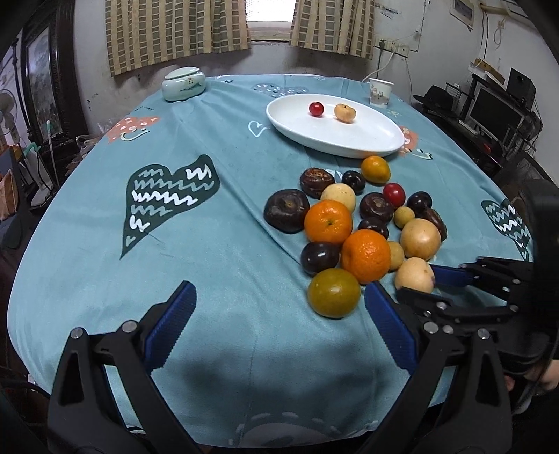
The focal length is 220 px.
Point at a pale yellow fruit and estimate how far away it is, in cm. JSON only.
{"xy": [340, 192], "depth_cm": 20.9}
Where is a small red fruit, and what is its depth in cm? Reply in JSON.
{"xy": [393, 191], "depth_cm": 22.8}
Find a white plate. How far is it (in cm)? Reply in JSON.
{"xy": [371, 134], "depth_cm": 36.2}
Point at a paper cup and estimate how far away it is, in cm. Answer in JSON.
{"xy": [381, 89], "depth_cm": 45.1}
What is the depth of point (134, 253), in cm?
18.2
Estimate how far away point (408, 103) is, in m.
1.118
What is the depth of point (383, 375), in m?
0.114
